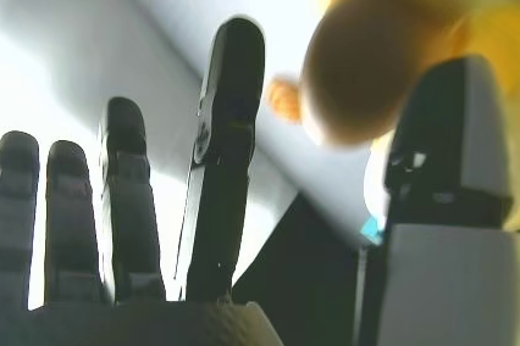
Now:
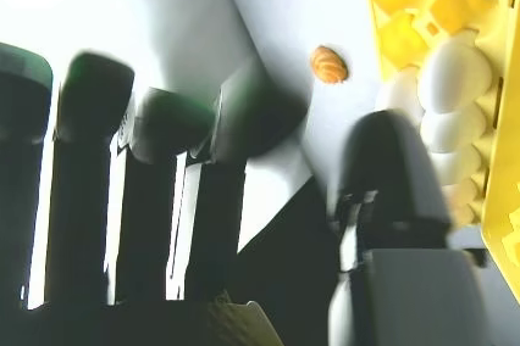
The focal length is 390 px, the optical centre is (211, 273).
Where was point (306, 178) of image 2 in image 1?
[293, 196]
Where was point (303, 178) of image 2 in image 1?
[289, 197]
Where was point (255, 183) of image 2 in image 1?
hidden
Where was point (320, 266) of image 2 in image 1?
[326, 285]
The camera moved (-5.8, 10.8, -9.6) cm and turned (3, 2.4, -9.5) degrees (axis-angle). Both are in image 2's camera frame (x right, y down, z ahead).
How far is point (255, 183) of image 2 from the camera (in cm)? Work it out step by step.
Same point in image 1: hidden, so can't triangulate
Estimated depth ≈ 63.0 cm
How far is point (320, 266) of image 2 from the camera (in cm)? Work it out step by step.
Same point in image 1: (326, 285)
Lens distortion: small
Without the rotation = (326, 285) rotated by (-3, -2.4, 9.5) degrees = (304, 323)
Disparity in y = 323 - 266 = 57 px
Pixels from centre = 323 - 273 = 50 px
Depth = (focal length · move down - pixels from centre · move ahead) / disparity = (390 · 10.8 - 50 · (-9.6)) / 57 = (4212 - (-480)) / 57 = 4692 / 57 = 82.3 cm
